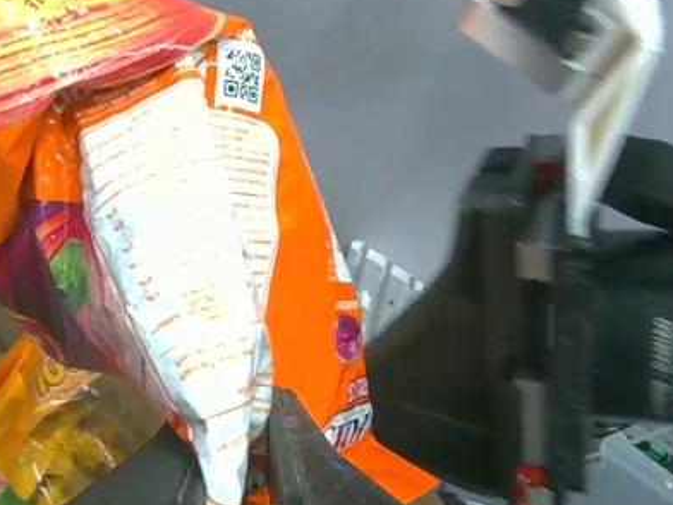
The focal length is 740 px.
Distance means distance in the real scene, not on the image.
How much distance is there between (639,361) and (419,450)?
0.242ft

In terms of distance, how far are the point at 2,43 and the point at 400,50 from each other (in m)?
0.430

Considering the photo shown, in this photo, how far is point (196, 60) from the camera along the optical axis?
12.4 cm

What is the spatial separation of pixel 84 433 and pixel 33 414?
0.111 ft

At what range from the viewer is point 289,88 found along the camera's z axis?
21.93 inches

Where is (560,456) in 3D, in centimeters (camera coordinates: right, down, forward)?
(6.2, 5.7, 21.1)

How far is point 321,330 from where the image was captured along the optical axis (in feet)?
0.513

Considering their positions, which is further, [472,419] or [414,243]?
[414,243]

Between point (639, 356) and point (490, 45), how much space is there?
90mm

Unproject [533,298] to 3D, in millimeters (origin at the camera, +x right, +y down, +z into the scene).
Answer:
(52, 13, 205)

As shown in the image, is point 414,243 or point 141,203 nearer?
point 141,203

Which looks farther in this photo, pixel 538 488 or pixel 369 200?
pixel 369 200

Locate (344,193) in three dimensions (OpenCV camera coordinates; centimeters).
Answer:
(0.5, -4.9, 64.1)

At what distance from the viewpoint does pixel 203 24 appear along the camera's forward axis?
12.4cm

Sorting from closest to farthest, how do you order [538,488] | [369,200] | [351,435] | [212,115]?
[212,115] < [351,435] < [538,488] < [369,200]

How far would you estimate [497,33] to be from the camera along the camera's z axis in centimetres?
19.2

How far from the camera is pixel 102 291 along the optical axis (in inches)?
4.35

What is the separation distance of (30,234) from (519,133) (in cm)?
47.3

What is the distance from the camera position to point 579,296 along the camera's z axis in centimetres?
19.5

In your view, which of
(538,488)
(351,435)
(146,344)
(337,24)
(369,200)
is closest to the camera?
(146,344)

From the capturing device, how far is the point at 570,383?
203 mm

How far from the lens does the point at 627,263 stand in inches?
7.99

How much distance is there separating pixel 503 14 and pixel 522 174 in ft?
0.147
